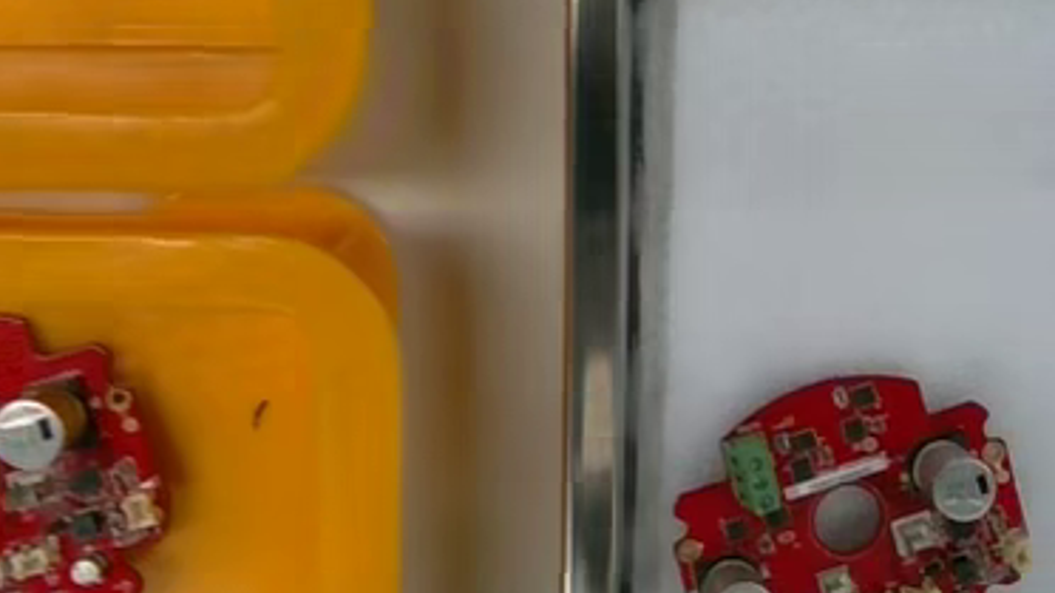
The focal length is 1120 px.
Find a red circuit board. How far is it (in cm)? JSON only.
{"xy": [911, 585], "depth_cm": 29.0}
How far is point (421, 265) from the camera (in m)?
0.28
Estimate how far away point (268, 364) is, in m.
0.28
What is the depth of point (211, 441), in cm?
27.7
